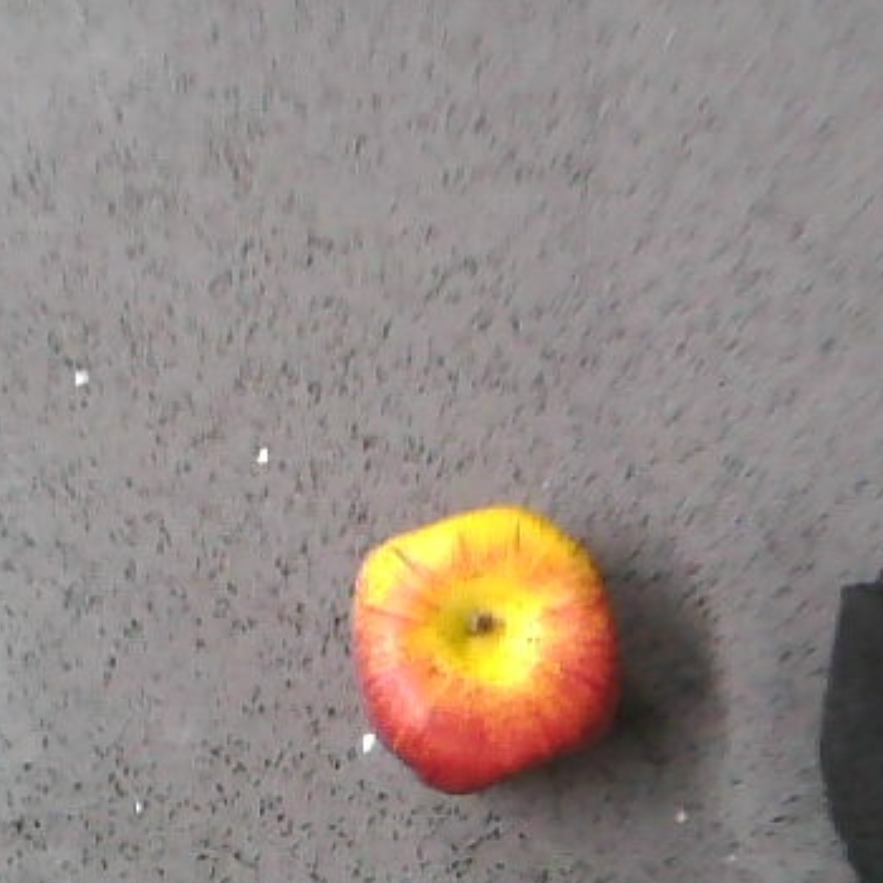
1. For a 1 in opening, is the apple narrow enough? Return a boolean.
False
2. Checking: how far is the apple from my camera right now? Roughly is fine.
11 in.
